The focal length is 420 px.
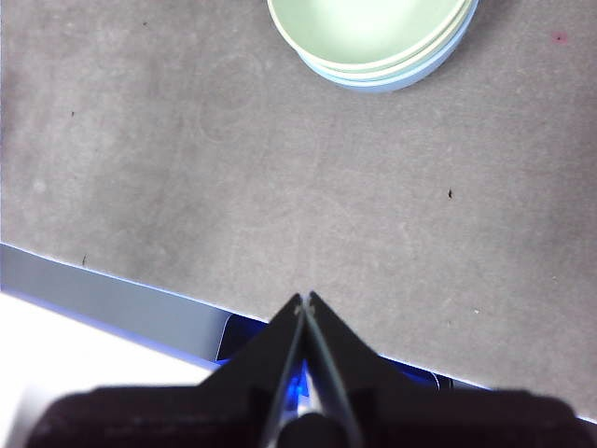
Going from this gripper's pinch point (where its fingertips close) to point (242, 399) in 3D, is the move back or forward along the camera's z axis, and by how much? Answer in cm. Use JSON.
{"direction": "back", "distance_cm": 6.7}

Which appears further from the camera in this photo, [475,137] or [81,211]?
[81,211]

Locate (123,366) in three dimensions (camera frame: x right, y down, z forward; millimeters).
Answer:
(-171, 135, 396)

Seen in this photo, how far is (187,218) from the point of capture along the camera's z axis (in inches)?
15.36

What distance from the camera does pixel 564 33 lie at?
0.992ft

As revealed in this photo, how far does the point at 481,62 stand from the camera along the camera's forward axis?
1.046 ft

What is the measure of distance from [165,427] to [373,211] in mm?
292

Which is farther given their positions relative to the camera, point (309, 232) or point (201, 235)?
point (201, 235)

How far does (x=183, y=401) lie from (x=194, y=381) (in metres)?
0.343

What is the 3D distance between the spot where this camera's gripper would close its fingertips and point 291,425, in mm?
48

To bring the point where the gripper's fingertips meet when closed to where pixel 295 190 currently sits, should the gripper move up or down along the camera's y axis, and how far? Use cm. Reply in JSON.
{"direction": "up", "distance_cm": 5.7}

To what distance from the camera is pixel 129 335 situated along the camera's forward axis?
0.400 metres

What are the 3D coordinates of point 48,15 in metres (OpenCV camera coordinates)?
(-0.297, -0.240, 0.485)

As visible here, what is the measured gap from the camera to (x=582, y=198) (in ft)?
0.941

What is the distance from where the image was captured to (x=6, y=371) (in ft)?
1.458

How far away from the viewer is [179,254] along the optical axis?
389 mm

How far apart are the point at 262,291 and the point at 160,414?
30.6 centimetres

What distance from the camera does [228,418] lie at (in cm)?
5.3

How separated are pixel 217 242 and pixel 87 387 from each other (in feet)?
0.645

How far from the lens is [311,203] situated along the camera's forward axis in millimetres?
352

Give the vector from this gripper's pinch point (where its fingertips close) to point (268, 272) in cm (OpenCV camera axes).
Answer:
(-3.3, 1.3, 23.5)

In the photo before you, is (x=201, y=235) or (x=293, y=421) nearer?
(x=293, y=421)

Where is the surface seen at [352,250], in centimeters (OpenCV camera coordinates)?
(3.7, 2.2, 33.6)

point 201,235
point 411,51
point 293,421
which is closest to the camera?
point 293,421

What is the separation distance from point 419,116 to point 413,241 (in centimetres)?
9.8

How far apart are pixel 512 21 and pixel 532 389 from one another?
26.4 centimetres

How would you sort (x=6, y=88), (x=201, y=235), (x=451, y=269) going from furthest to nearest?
1. (x=6, y=88)
2. (x=201, y=235)
3. (x=451, y=269)
